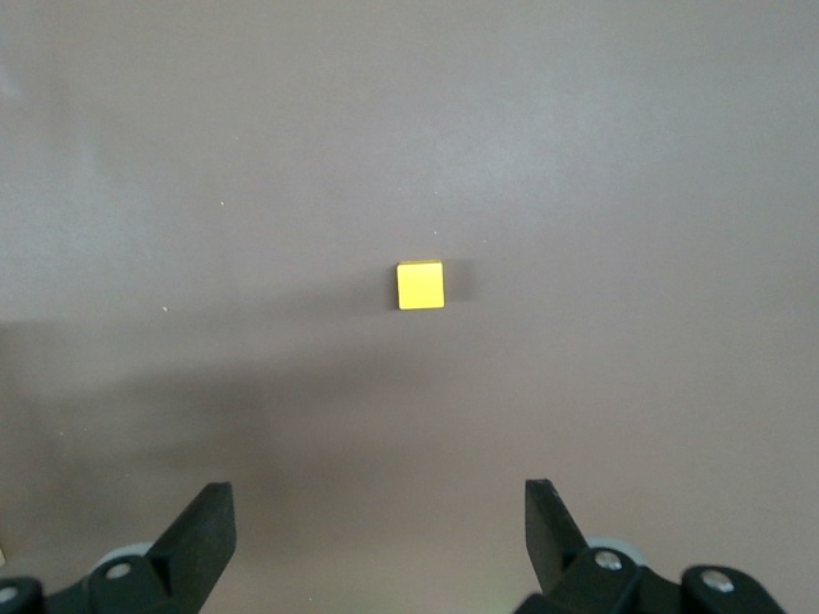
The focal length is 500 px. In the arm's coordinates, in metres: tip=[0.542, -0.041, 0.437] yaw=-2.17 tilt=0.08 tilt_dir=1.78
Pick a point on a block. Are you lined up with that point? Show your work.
Block: at (419, 275)
Going straight down, the gripper lands at: (418, 302)
Gap right in the picture ~ 0.001 m
Gap up in the picture ~ 0.029 m
Picture right, in the arm's axes = (cos(yaw), sin(yaw)) = (cos(-2.17), sin(-2.17)) = (-0.564, -0.826)
Picture up, in the arm's axes = (-sin(yaw), cos(yaw)) = (0.826, -0.564)
Move = gap right * picture right + gap up * picture up = 0.001 * (-0.564, -0.826) + 0.029 * (0.826, -0.564) = (0.023, -0.017) m
Target = tip + move = (0.542, -0.041) + (0.023, -0.017) = (0.565, -0.058) m
Distance to move = sqrt(0.023**2 + (-0.017)**2) = 0.029 m
Lined up (within 0.02 m)? 0.029 >= 0.02, so no
